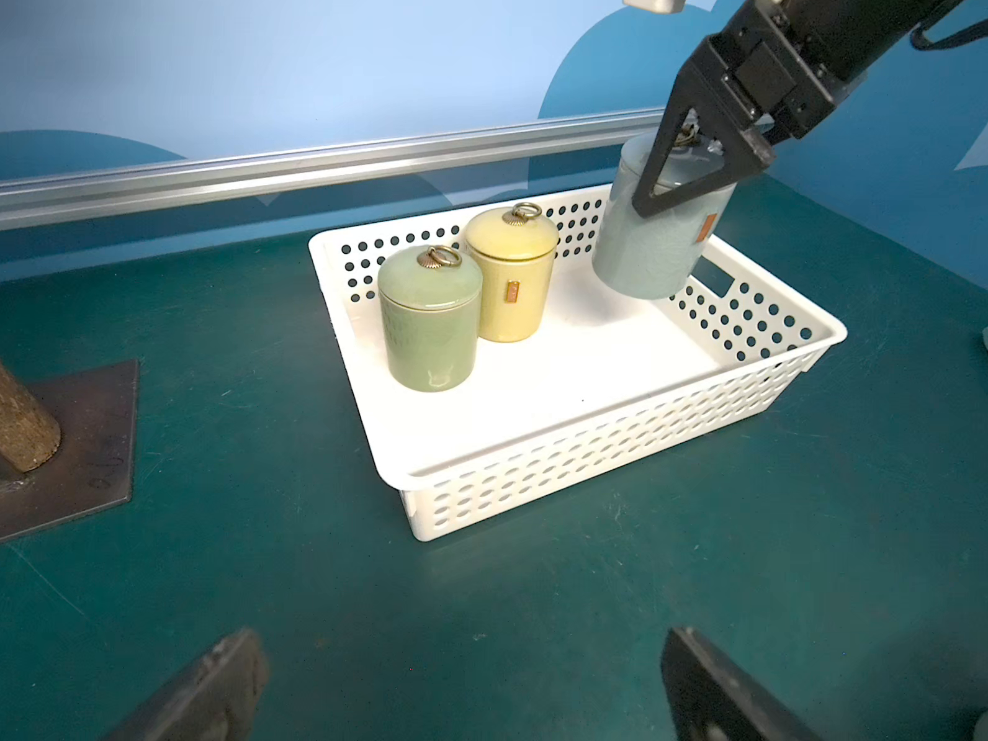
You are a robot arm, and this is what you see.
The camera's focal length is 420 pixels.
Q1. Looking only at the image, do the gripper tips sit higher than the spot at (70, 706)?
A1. Yes.

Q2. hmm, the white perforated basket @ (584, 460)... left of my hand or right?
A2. I'm going with right.

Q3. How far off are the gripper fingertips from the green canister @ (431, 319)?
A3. 22.9 cm, roughly.

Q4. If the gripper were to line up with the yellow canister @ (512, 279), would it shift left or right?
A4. Hmm, right.

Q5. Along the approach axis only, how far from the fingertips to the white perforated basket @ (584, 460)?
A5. Roughly 16.5 cm.

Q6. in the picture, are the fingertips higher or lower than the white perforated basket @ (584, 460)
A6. In the picture, the fingertips appear lower than the white perforated basket @ (584, 460).

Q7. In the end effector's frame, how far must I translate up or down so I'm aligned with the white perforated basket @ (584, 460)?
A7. It's 6.8 cm down.

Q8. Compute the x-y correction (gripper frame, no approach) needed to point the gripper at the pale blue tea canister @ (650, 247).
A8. Go 13.2 cm to the right and 4.5 cm up.

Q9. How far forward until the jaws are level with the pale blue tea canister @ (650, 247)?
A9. Something like 24.8 cm.

